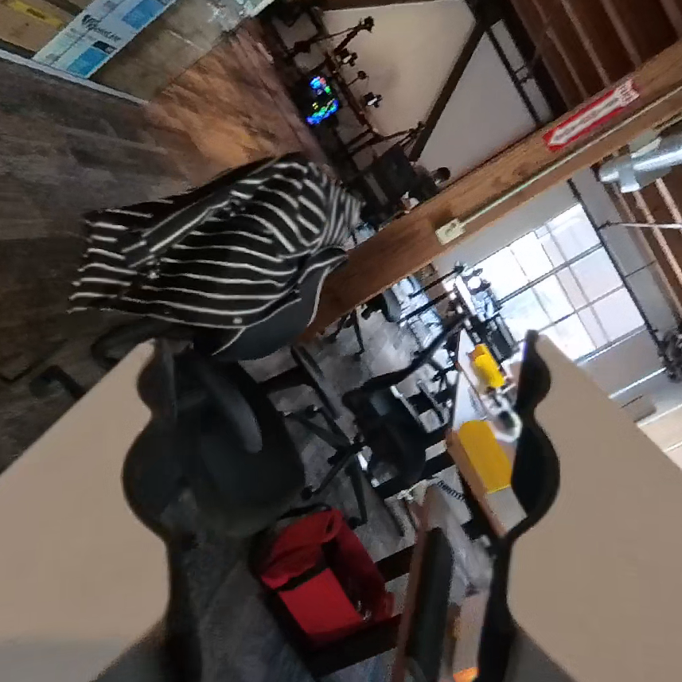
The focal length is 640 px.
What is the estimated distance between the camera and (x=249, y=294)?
1373mm

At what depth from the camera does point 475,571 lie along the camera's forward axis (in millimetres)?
1854

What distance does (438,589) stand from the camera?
4.747 ft

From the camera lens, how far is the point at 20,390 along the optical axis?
171.0 centimetres

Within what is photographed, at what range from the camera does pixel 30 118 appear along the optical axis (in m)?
2.534

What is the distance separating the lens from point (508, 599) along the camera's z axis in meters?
0.071

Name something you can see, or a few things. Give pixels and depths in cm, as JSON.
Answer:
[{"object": "red bag", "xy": [322, 581], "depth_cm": 205.9}, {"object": "striped garment", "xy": [215, 242], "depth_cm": 135.4}]
